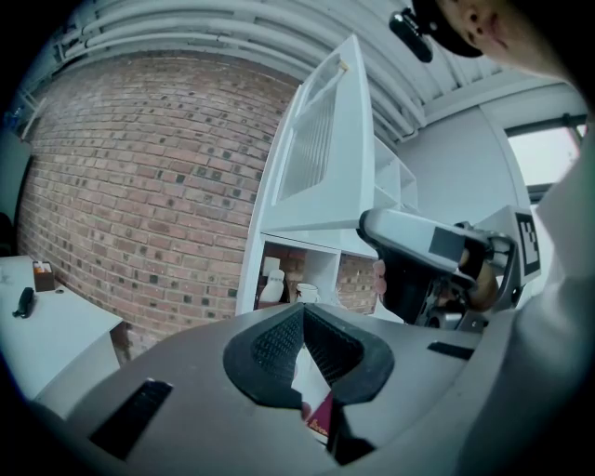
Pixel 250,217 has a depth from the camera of 25 inches.
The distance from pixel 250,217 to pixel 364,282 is 35 inches.
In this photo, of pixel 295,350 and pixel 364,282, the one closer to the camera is pixel 295,350.
